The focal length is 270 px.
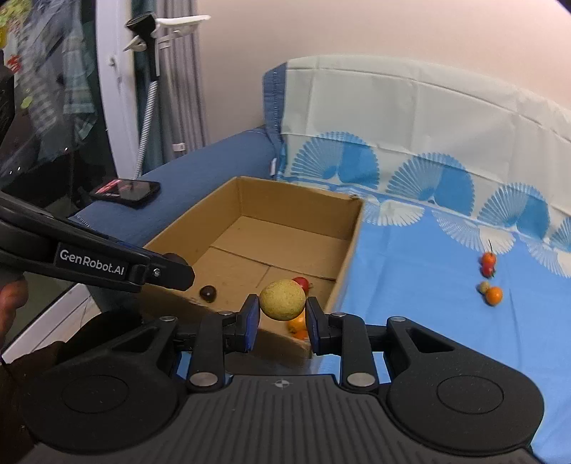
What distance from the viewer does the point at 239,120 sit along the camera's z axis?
3.441 feet

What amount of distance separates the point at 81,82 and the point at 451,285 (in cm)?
173.7

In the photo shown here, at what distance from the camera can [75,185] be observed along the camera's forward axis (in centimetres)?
122.8

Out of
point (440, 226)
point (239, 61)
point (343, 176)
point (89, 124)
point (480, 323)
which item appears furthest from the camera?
point (89, 124)

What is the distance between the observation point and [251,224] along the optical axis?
590 millimetres

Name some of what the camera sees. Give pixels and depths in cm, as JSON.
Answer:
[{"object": "yellow-green fruit", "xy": [283, 299], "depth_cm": 13.5}]

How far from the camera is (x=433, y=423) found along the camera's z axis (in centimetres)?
3.8

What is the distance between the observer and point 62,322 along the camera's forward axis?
0.836 metres

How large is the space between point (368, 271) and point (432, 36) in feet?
2.499

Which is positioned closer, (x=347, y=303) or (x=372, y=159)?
(x=347, y=303)

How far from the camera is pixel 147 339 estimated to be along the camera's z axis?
0.079 metres

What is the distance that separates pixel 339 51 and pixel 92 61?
124.8 cm

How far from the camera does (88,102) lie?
1001mm

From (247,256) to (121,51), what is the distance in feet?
3.465

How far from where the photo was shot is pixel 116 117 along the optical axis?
3.026ft

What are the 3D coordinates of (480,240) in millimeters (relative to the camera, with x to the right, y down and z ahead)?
(512, 1, 558)

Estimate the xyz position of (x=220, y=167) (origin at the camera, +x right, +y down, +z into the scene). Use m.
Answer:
(-0.148, -0.169, 0.604)

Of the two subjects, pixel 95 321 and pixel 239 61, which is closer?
pixel 95 321
